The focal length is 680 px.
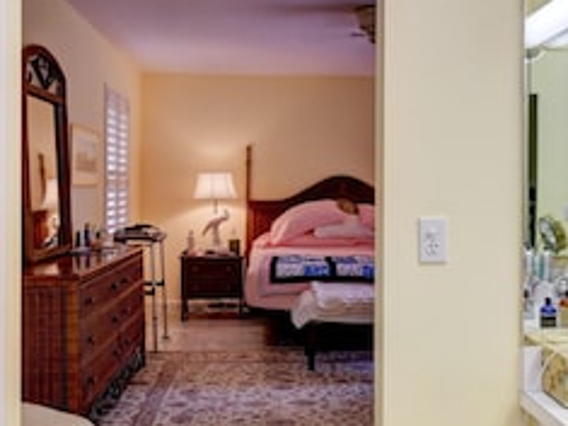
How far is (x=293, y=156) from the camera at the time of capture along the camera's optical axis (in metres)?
6.88

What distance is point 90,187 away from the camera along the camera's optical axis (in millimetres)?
4914

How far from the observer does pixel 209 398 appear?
4.07m

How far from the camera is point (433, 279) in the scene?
5.66ft

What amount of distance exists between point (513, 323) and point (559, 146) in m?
0.48

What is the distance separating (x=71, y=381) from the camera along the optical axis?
126 inches

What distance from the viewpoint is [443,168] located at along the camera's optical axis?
171 cm

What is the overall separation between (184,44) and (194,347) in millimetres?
2423

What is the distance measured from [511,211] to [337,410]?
2.39 meters

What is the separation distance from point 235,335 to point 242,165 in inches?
75.0

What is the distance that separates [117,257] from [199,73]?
3268 millimetres

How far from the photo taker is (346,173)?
22.6ft

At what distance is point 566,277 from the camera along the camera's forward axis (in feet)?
5.97

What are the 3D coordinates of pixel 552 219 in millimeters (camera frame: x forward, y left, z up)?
(1770, -708, -13)

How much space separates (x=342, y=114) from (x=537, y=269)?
17.2ft

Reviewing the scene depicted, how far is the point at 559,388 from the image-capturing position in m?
1.62

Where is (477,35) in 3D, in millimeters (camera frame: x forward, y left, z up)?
(1692, -492, 451)

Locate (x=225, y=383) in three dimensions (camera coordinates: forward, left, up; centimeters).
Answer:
(435, 36, -107)
